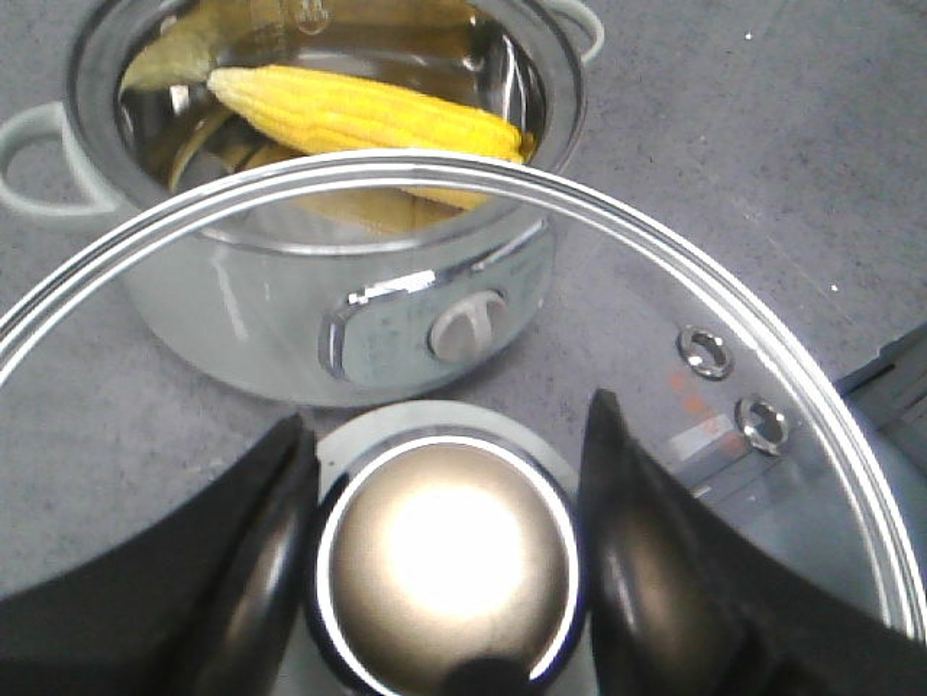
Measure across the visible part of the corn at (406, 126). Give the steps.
True size ≈ 17.7 cm
Endpoints: (217, 96), (520, 144)
Size in pixels = √((520 - 217)² + (144 - 96)²) = 307 px
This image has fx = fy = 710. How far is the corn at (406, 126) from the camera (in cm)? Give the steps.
Distance from the camera = focal length × true size / size in pixels = 710 × 17.7 / 307 = 40.9 cm
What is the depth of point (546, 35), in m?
0.366
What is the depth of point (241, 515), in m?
0.086
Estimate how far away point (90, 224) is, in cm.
29.0
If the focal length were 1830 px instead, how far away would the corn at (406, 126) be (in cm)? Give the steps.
Distance from the camera = focal length × true size / size in pixels = 1830 × 17.7 / 307 = 105.5 cm
